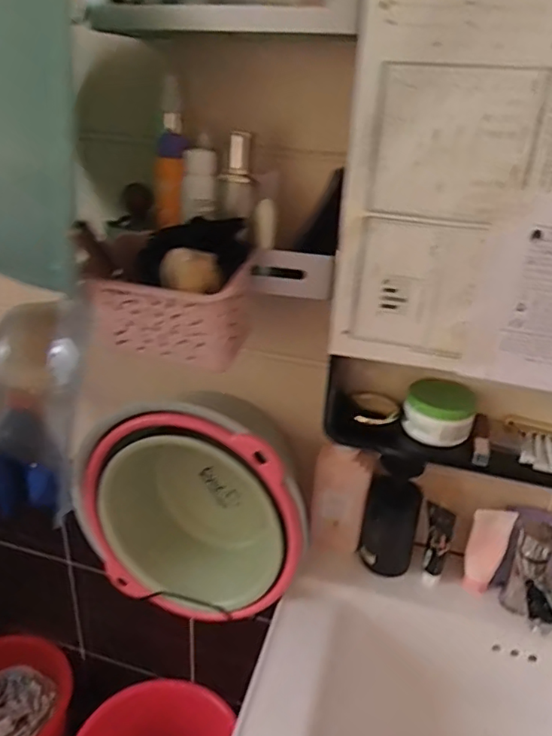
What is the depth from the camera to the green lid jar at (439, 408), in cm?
76.7
